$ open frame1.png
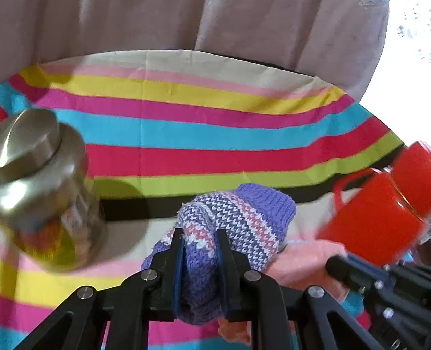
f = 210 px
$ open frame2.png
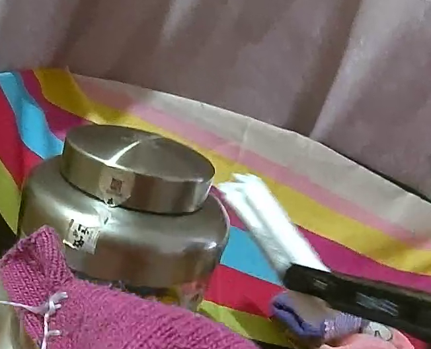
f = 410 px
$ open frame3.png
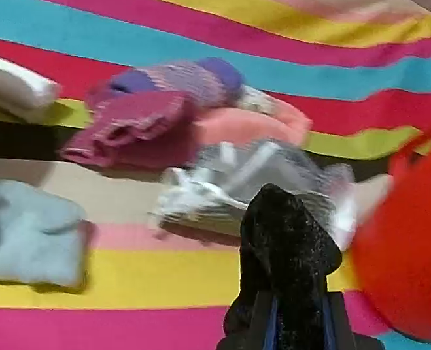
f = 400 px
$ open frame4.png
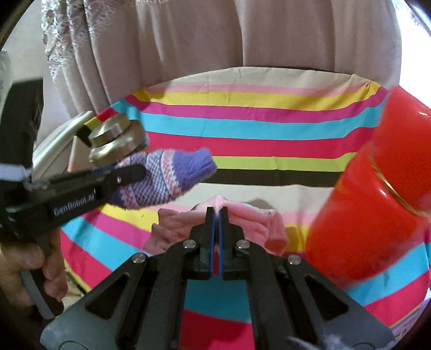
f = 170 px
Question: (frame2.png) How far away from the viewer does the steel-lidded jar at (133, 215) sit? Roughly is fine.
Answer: About 214 mm from the camera.

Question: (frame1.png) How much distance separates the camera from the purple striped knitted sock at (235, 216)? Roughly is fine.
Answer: Depth: 118 mm.

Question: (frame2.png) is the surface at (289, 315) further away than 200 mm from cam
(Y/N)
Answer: Y.

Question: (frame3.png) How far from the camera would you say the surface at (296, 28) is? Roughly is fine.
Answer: The camera is 550 mm from the surface at (296, 28).

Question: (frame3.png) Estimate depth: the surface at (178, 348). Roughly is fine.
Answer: That's 234 mm.

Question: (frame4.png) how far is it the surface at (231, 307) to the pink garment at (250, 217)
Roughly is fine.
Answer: My estimate is 142 mm.

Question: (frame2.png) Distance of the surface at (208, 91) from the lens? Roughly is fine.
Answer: Approximately 553 mm.

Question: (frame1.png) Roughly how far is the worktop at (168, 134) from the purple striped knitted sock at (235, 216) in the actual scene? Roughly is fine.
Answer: 327 mm or so.

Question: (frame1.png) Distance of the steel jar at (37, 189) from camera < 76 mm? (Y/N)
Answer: N.

